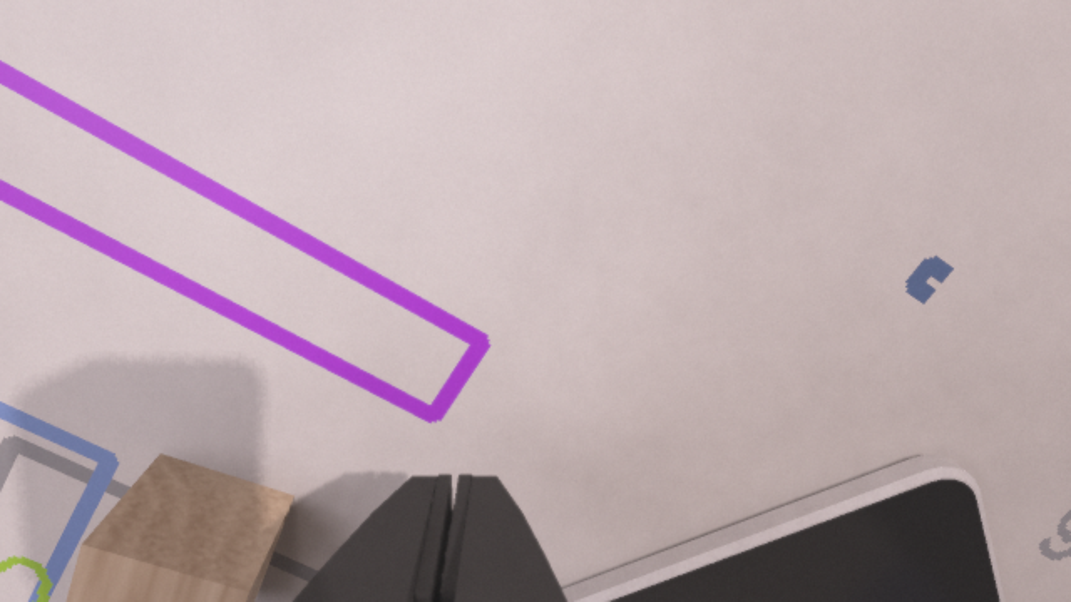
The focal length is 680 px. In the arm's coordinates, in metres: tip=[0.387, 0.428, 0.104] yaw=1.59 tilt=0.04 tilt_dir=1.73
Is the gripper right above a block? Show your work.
Block: at (181, 539)
Where the gripper would land: (466, 394)
Gap right in the picture ≈ -0.051 m
Gap up in the picture ≈ -0.018 m
Picture right, in the arm's axes = (cos(yaw), sin(yaw)) = (cos(1.59), sin(1.59)) = (-0.019, 1.000)
Picture up, in the arm's axes = (-sin(yaw), cos(yaw)) = (-1.000, -0.019)
Move = gap right × picture right + gap up × picture up = -0.051 × (-0.019, 1.000) + (-0.018) × (-1.000, -0.019) = (0.019, -0.051) m
Target = tip + move = (0.387, 0.428) + (0.019, -0.051) = (0.406, 0.377) m
Distance to move = √(0.019² + (-0.051)²) = 0.054 m
Lined up (within 0.02 m)? 0.054 ≥ 0.02, so no
